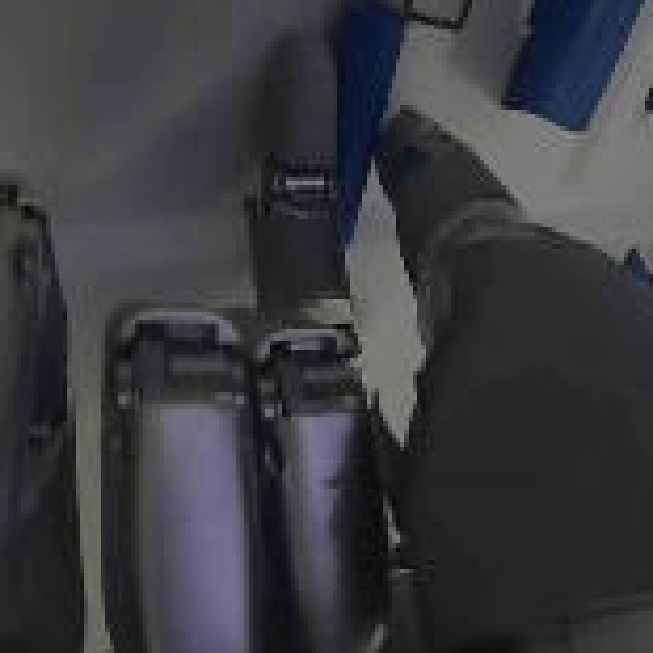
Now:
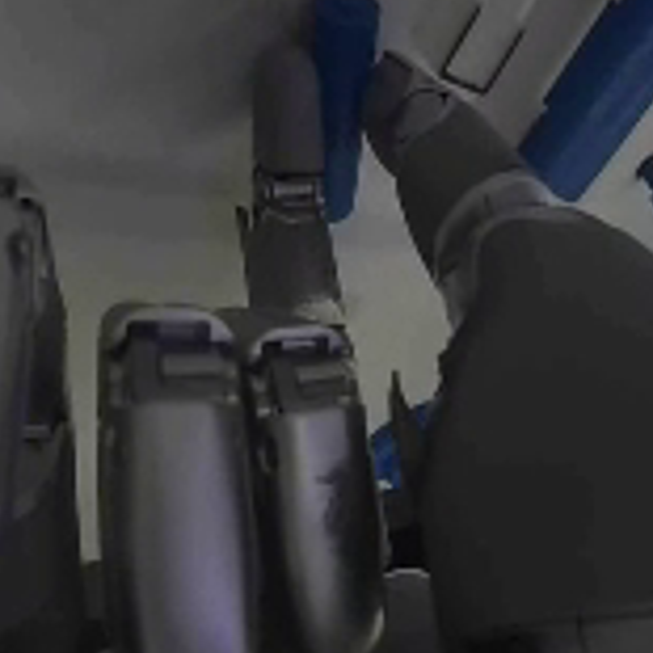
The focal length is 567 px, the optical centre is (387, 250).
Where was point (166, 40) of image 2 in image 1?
[94, 39]
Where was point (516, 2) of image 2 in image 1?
out of view
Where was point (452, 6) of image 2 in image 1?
out of view
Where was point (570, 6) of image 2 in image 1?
out of view
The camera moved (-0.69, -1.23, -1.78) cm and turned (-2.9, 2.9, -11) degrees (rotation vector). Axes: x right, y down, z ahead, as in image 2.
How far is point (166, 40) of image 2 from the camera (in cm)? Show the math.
In image 1: (94, 39)
Lens distortion: too large to triangulate
Estimated depth ≈ 10.9 cm
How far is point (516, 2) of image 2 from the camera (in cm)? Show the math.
In image 1: out of view, so can't triangulate
Estimated depth ≈ 13.3 cm
